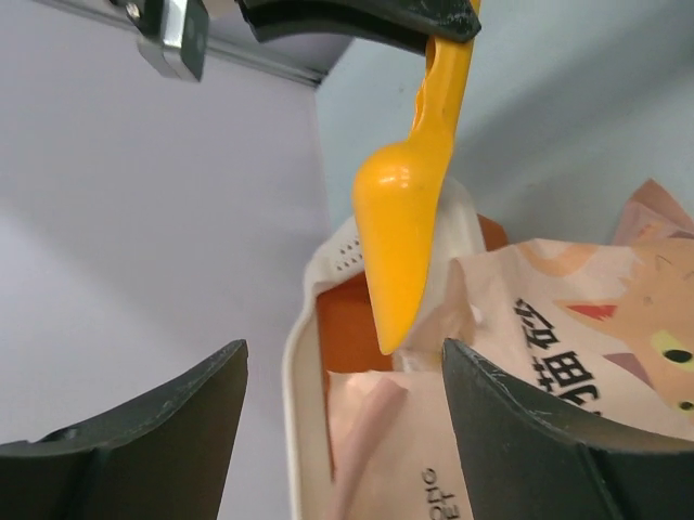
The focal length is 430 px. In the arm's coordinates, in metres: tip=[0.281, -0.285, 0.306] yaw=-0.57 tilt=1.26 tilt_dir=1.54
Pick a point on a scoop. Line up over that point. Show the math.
Scoop: pixel (398, 183)
Spot straight below the gripper: (564, 305)
Offset right in the picture ≈ -0.044 m
Offset up in the picture ≈ 0.065 m
Picture right, in the arm's axes = (cos(yaw), sin(yaw)) = (cos(-0.57), sin(-0.57)) = (0.842, -0.540)
Picture up, in the arm's axes = (-sin(yaw), cos(yaw)) = (0.540, 0.842)
Move = offset right × picture right + offset up × picture up = -0.044 × (0.842, -0.540) + 0.065 × (0.540, 0.842) = (-0.002, 0.078) m
Goal = tip + move = (0.281, -0.285) + (-0.002, 0.078) = (0.279, -0.207) m
Distance to move = √((-0.002)² + 0.078²) = 0.078 m
Lined up to begin with (within 0.02 m)? 0.078 ≥ 0.02, so no
